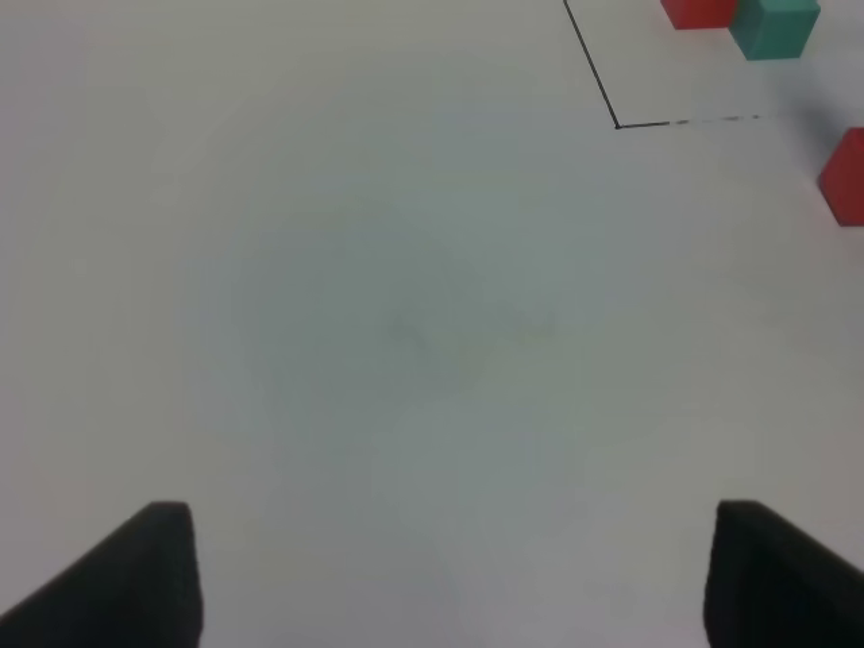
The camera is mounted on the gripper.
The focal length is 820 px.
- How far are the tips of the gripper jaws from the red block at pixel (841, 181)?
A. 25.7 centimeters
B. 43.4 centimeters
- B.
